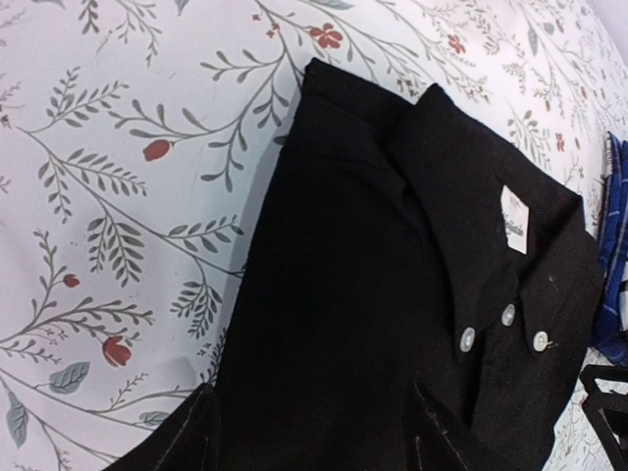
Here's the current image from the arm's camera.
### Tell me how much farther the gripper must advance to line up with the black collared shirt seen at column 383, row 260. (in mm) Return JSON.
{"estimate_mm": 49}

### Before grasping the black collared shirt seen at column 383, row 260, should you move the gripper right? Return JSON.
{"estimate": true}

